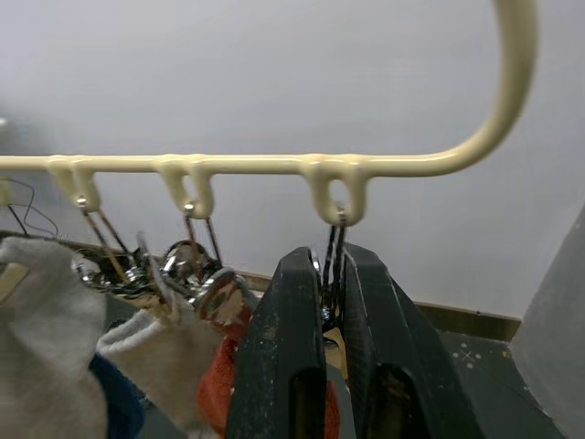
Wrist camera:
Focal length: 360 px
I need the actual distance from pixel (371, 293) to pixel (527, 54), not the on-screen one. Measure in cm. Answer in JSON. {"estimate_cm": 5.4}
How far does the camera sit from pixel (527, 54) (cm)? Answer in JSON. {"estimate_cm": 6.6}
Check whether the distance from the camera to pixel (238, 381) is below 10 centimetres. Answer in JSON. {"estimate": true}
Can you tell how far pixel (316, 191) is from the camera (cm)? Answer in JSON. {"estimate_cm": 9.8}
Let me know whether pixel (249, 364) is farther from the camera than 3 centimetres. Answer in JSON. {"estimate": true}
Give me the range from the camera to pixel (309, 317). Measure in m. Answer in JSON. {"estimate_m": 0.068}
